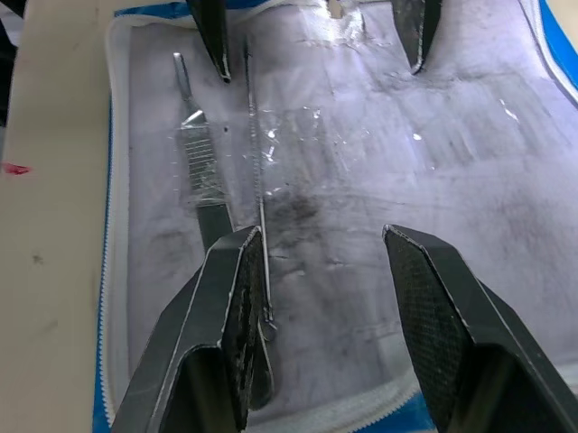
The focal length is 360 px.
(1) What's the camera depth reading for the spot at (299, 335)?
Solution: 9.6 cm
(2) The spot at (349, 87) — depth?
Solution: 13.1 cm
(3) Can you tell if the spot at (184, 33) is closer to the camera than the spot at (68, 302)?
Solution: Nope
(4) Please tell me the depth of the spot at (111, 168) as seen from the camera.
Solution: 11.0 cm
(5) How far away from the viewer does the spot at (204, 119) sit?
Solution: 12.5 cm
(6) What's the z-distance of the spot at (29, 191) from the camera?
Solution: 10.8 cm
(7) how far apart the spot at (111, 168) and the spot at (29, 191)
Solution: 2.6 cm
